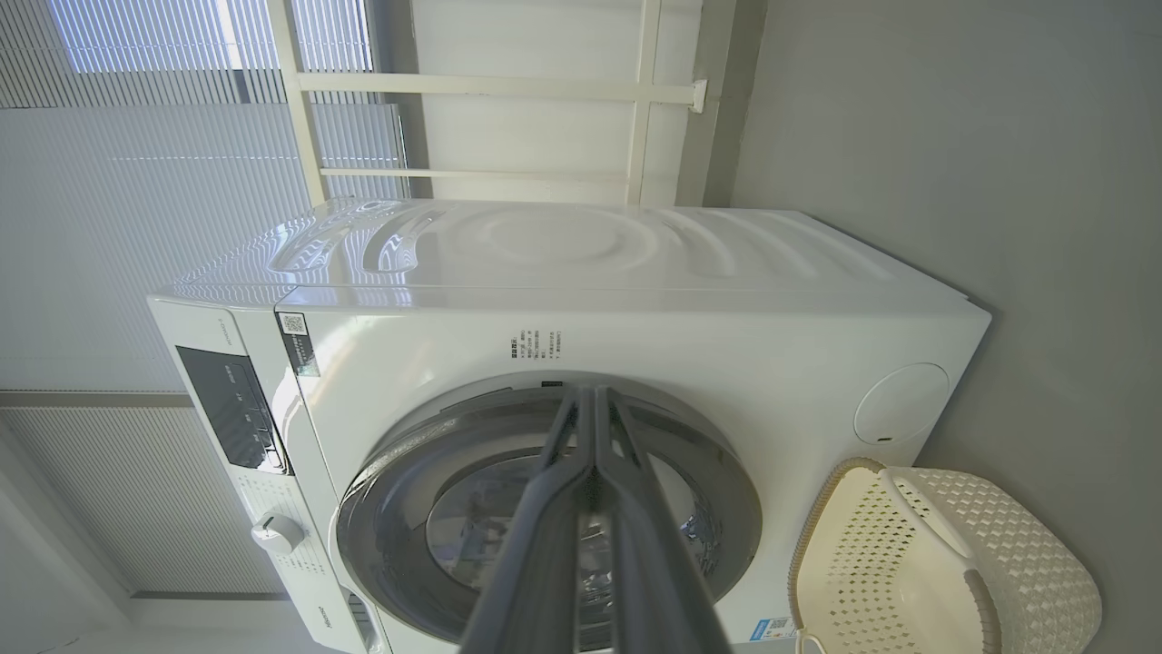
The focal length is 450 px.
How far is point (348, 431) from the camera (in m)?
0.443
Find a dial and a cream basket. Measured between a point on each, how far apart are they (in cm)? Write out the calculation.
Dial: pixel (273, 534), depth ≈ 48.5 cm
Cream basket: pixel (1026, 555), depth ≈ 31.2 cm
Gap across the image ≈ 67.6 cm
Depth gap = 48.5 - 31.2 = 17.3 cm
Distance = sqrt(gap across the image^2 + depth gap^2) = sqrt(67.6^2 + 17.3^2) = 69.8 cm
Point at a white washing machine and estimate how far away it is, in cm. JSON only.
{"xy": [635, 345], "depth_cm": 41.0}
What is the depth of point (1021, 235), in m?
0.404
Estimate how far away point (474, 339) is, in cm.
39.8
